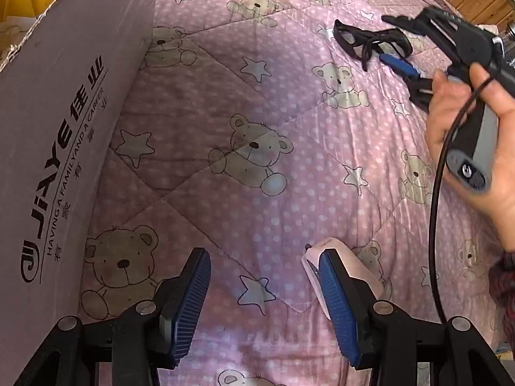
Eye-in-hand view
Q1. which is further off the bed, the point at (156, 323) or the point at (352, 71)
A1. the point at (156, 323)

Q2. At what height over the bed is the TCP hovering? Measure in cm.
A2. 5.0 centimeters

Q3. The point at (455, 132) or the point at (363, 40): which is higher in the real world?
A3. the point at (455, 132)

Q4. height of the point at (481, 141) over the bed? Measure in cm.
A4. 10.3 centimeters

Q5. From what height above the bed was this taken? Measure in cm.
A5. 17.8 centimeters

